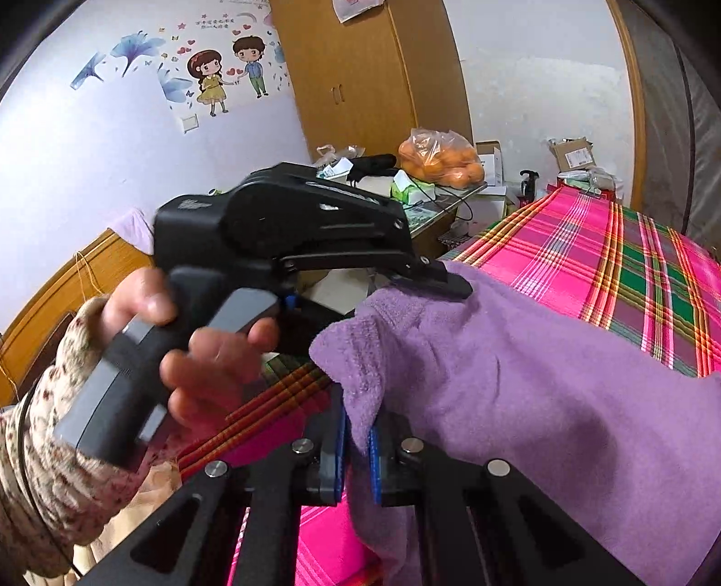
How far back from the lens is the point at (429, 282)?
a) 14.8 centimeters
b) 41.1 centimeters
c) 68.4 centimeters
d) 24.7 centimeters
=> a)
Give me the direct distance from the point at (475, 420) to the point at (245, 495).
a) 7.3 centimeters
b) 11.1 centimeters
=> b)
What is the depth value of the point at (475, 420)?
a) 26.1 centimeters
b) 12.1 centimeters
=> b)
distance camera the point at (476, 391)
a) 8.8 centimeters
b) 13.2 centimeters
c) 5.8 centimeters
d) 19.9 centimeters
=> b)
